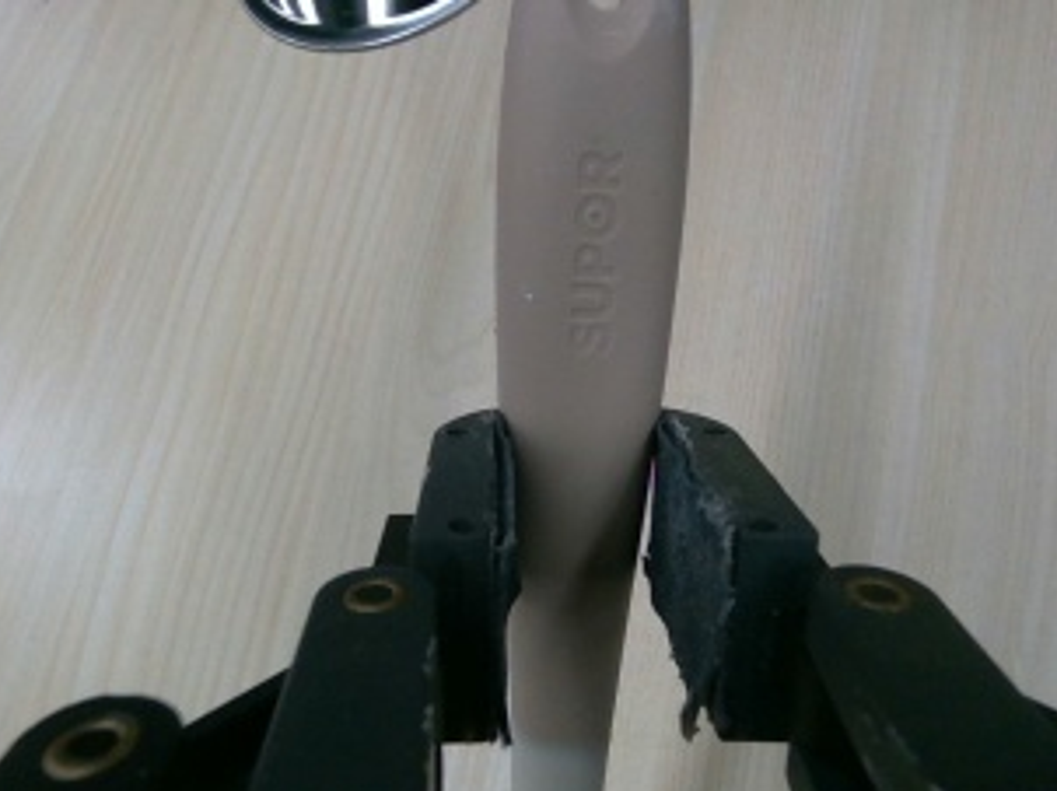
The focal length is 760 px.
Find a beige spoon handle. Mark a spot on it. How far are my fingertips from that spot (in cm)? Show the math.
Where the fingertips would meet: at (583, 471), depth ~ 11.4 cm
Beige spoon handle: at (593, 148), depth ~ 8.2 cm
Ahead = object depth - fingertip depth = 8.2 - 11.4 = -3.2 cm
Right of the fingertips ~ -0.1 cm
Down from the fingertips ~ -3.7 cm
Straight-line distance = sqrt(ahead**2 + right**2 + down**2) = sqrt((-3.2)**2 + (-0.1)**2 + (-3.7)**2) = 4.9 cm
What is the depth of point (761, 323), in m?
0.239
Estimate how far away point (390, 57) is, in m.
0.305
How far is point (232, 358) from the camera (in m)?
0.282
